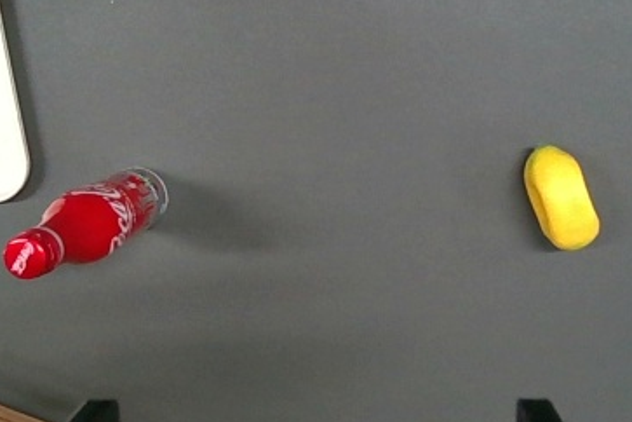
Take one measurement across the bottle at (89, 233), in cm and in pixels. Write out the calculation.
Real size: about 5.2 cm
Edges: (68, 191), (101, 257)
Size in pixels = sqrt((101 - 68)^2 + (257 - 191)^2) = 74 px
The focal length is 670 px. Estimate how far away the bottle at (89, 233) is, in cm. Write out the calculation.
Distance from the camera = focal length * real size / size in pixels = 670 * 5.2 / 74 = 47.1 cm
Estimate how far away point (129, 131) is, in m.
0.56
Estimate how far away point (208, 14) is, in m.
0.54
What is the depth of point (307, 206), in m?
0.57
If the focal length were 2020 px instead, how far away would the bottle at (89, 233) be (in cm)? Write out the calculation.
Distance from the camera = focal length * real size / size in pixels = 2020 * 5.2 / 74 = 141.9 cm
